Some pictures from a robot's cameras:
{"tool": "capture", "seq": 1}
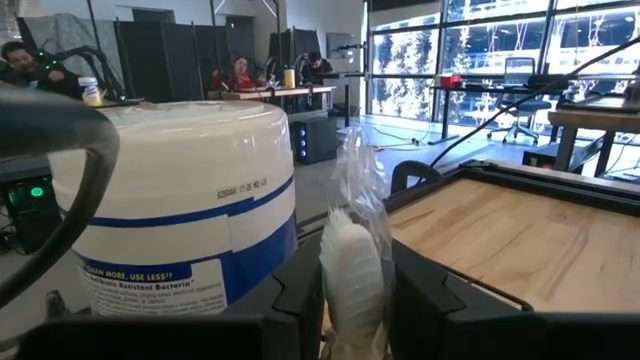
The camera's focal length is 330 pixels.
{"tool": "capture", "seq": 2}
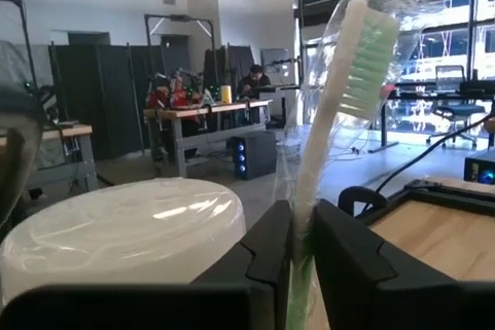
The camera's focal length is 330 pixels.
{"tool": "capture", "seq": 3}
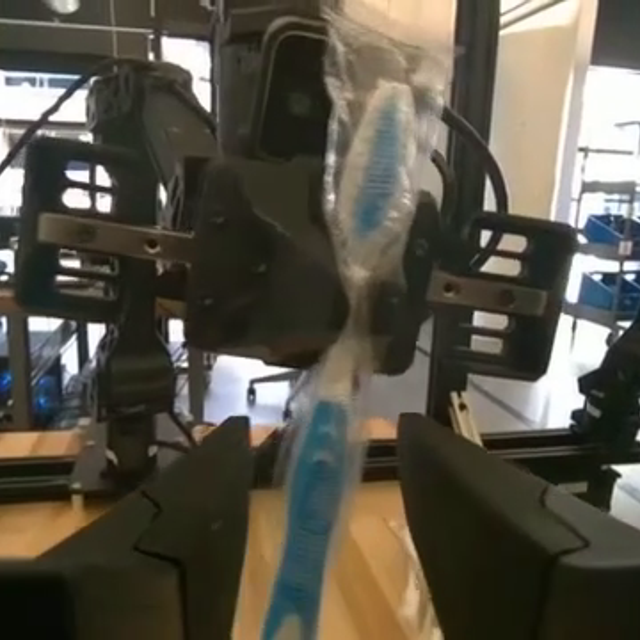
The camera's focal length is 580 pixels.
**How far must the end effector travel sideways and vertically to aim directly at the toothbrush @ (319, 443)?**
Left 0.0 in; down 0.5 in

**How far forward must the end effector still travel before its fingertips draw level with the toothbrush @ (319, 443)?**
0.5 in

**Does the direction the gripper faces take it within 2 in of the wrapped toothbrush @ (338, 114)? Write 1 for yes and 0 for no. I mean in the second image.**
1

